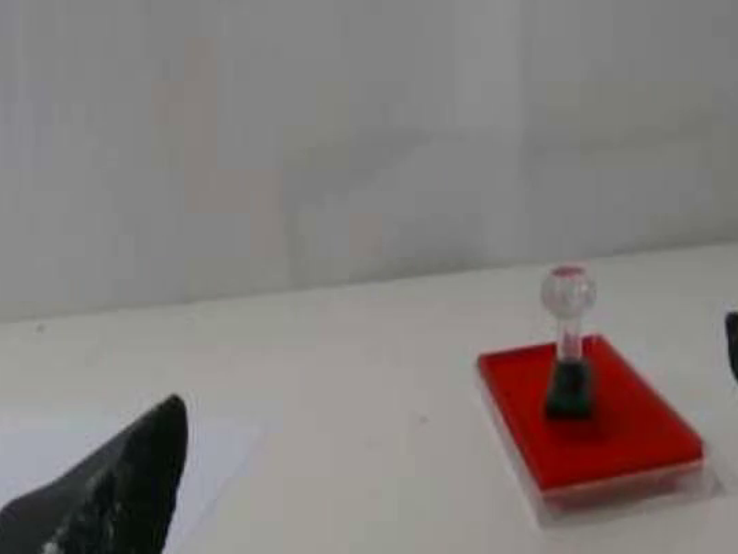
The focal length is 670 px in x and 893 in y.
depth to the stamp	38.0 cm
